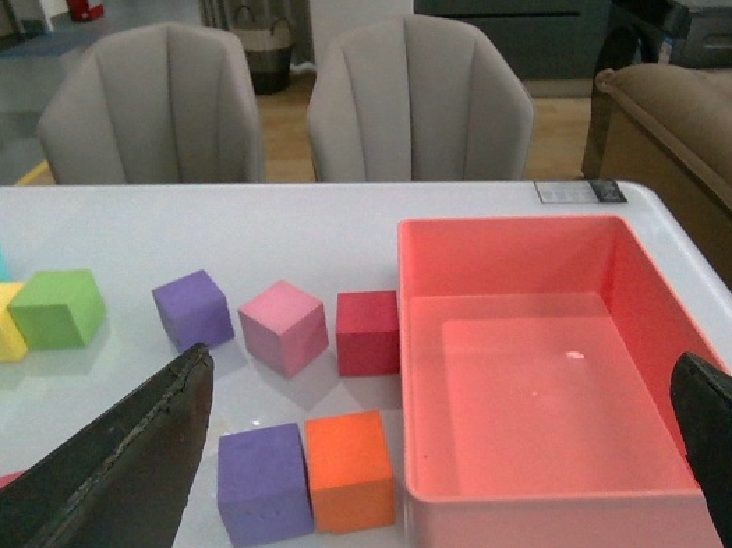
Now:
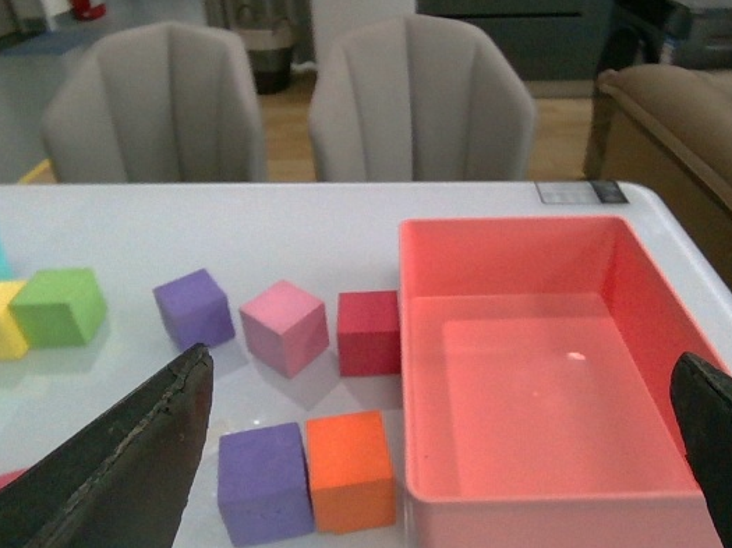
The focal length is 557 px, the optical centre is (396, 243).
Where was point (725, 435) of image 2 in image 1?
on the gripper
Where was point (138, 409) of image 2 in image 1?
on the gripper
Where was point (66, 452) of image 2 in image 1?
on the gripper
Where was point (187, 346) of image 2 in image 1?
on the gripper
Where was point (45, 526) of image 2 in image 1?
on the gripper
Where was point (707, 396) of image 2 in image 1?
on the gripper
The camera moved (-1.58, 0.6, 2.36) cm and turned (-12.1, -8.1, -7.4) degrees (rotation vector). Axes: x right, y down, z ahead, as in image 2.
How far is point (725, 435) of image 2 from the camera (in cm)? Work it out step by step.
Same point in image 1: it moves with the camera, so can't triangulate
Estimated depth ≈ 8.5 cm
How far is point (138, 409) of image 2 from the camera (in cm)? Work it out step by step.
Same point in image 1: it moves with the camera, so can't triangulate
Estimated depth ≈ 8.0 cm
